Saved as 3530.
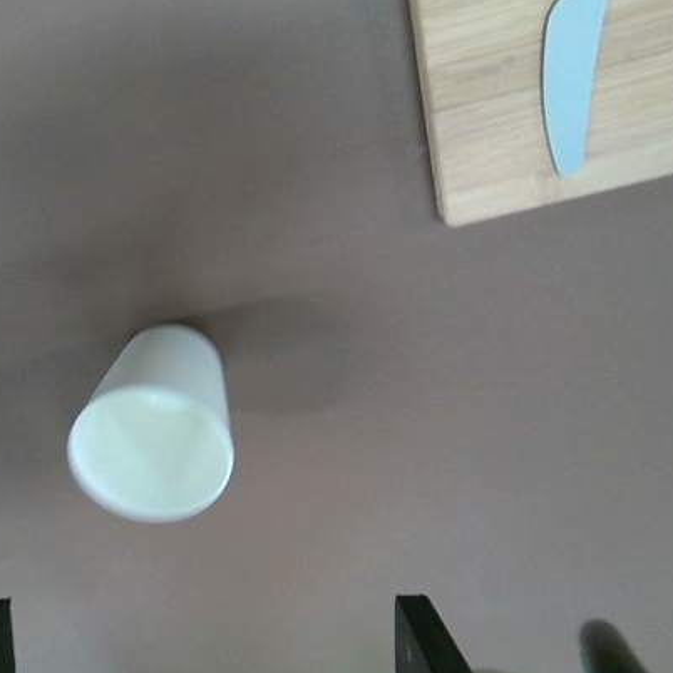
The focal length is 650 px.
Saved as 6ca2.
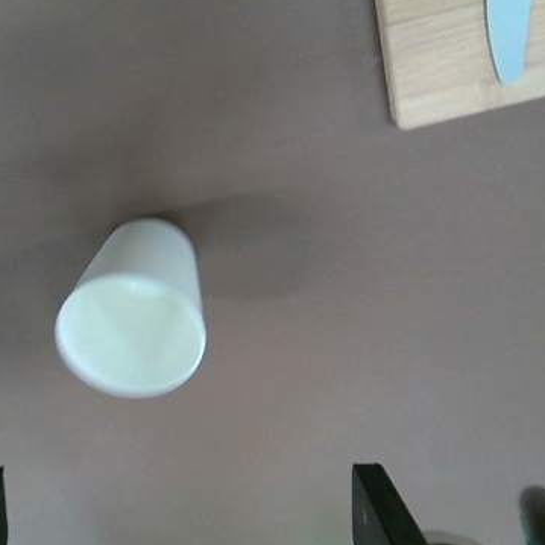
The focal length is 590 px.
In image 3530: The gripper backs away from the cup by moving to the right.
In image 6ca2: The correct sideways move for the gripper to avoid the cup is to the right.
